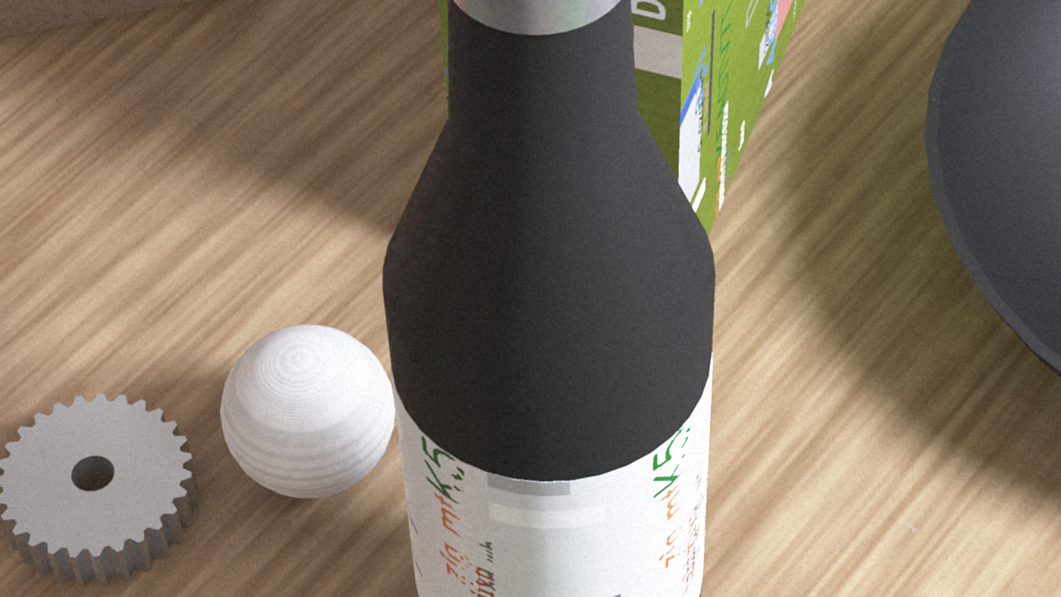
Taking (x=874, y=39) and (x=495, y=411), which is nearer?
(x=495, y=411)

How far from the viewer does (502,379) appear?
44.3 cm

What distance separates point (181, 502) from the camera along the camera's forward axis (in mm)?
588

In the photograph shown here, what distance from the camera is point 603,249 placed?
0.431 metres

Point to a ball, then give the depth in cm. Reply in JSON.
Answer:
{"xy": [307, 411], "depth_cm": 57.2}

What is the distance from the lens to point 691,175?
0.603 meters

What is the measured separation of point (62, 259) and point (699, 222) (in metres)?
0.237

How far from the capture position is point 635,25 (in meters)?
0.556

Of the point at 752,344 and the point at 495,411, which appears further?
the point at 752,344

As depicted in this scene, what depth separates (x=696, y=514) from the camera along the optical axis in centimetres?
50.3

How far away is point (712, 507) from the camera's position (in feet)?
1.955

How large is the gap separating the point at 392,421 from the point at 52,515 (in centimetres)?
8.0

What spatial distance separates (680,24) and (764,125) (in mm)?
123

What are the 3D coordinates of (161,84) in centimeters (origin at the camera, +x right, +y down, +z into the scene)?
(-9.8, -5.7, 68.5)

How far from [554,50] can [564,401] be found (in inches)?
2.86

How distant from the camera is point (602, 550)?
1.583 feet

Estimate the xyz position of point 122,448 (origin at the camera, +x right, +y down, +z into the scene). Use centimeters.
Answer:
(-9.4, 3.5, 59.5)

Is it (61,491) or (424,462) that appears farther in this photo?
(61,491)
